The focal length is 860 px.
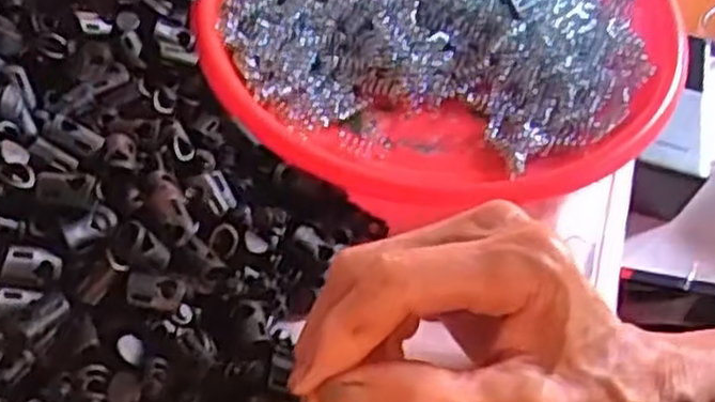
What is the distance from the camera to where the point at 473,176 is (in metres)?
0.369

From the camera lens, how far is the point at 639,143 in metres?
0.372

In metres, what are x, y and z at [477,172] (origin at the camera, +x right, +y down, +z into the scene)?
(0.052, -0.012, 0.373)

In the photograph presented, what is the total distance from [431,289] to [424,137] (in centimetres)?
15.4

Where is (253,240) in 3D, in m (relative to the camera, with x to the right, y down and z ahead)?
(-0.039, 0.015, 0.326)

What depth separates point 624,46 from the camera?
16.08 inches

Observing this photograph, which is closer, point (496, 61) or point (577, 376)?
point (577, 376)

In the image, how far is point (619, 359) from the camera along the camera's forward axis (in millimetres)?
269

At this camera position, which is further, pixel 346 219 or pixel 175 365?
pixel 346 219

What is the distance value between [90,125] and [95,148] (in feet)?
0.067

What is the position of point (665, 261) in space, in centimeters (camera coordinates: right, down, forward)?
(19.6, 3.8, 54.7)

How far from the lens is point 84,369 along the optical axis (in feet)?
0.945

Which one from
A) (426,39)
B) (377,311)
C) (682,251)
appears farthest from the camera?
(682,251)

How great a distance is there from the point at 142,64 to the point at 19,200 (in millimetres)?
102

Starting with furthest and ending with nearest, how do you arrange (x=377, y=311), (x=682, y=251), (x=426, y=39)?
(x=682, y=251) > (x=426, y=39) > (x=377, y=311)

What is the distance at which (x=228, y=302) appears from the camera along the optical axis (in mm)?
313

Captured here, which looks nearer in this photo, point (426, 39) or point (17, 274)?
point (17, 274)

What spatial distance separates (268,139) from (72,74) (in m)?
0.086

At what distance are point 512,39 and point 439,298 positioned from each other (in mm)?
191

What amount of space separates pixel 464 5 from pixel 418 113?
0.058 meters

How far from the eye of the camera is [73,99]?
342 mm

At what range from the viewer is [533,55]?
1.322 feet

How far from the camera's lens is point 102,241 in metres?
0.298
